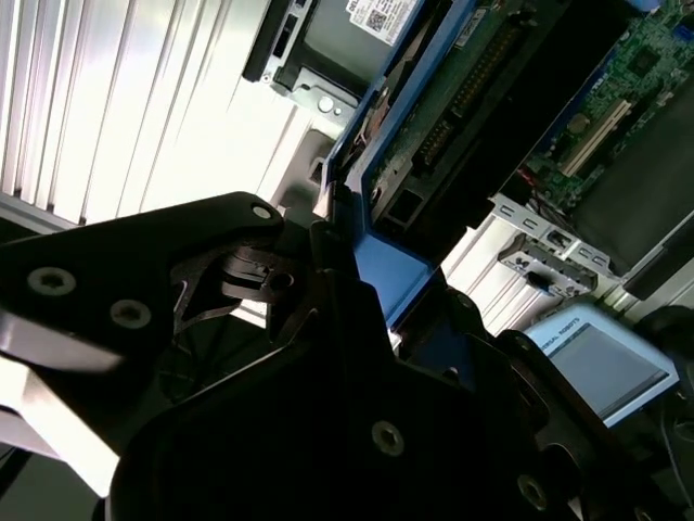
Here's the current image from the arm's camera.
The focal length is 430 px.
Q: Depth of the surface at [272, 132] from the viewer in millimeters? A rough figure will do. Format: JSON
A: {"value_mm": 466}
Q: Which one is deeper in the image, the surface at [589, 383] or the surface at [50, 176]? Format: JSON
A: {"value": "surface at [589, 383]"}
Q: how about the surface at [663, 84], is it farther than 800 mm from the camera
Format: JSON
A: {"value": false}
Q: In this picture, how far from the camera is the surface at [274, 152] in millimeters? A rough figure will do. Format: JSON
A: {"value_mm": 477}
Q: How far from the surface at [50, 176] is the surface at [274, 152] in millimeters? A rough figure will do. Format: JSON
A: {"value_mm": 270}
Q: depth from camera for the surface at [594, 408]
(in millimeters) A rough figure will do. Format: JSON
A: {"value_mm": 625}
Q: I'd like the distance from the camera to the surface at [228, 339]. (in millimeters) A rough figure will do. Format: JSON
A: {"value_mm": 1546}
Q: How far is the surface at [663, 84] from the surface at [589, 383] in millimeters? A rough figure will do. Format: JSON
A: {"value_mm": 394}
